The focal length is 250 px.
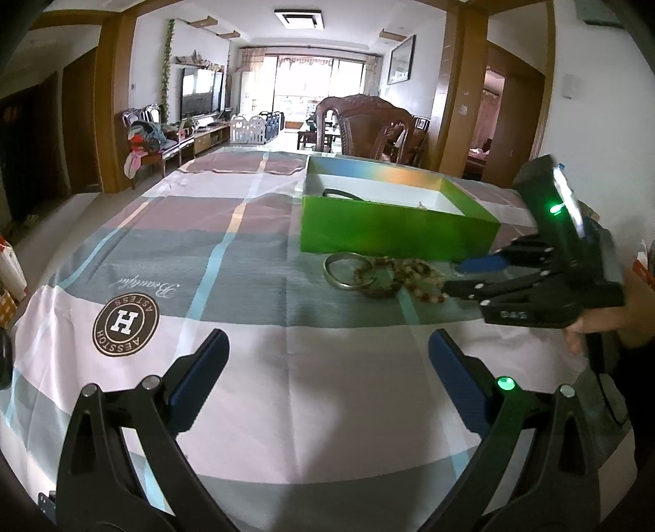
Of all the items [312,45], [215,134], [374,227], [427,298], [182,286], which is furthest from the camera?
[312,45]

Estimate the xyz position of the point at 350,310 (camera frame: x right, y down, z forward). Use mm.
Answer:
(22, 49, 238)

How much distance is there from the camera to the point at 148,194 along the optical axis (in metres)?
0.405

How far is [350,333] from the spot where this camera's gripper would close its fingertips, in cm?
9.3

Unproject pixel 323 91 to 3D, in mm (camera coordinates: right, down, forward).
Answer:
(-114, -3862, 4848)

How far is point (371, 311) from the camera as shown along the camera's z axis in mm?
241

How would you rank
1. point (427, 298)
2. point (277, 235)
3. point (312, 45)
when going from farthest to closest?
point (312, 45)
point (277, 235)
point (427, 298)

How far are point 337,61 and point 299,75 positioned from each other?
0.923 meters

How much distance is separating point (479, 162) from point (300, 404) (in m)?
4.286

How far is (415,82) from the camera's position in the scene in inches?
106.97

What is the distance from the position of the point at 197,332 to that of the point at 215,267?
9.1cm

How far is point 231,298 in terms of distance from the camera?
23.0 cm

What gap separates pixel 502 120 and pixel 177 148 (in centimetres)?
426.4

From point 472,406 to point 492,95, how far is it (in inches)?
244.62

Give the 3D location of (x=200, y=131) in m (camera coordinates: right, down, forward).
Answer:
(-2.094, -2.101, 3.352)

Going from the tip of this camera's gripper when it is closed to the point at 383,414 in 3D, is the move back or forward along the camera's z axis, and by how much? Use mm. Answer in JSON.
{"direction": "forward", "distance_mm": 24}

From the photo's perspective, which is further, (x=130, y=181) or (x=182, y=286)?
(x=130, y=181)

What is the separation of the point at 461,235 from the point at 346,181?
23.7 cm

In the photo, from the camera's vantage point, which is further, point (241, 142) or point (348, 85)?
point (348, 85)

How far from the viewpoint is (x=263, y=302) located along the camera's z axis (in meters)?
0.232

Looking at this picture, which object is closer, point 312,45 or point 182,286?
point 182,286

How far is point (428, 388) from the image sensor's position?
17.4 cm

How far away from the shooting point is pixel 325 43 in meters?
4.013

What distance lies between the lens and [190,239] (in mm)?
300

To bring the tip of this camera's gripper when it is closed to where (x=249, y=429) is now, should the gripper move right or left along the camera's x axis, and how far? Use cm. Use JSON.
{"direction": "left", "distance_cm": 5.3}

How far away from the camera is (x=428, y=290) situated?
274 millimetres

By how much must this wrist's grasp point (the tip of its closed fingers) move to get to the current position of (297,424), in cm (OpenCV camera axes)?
(-2.0, 7.8, 1.3)
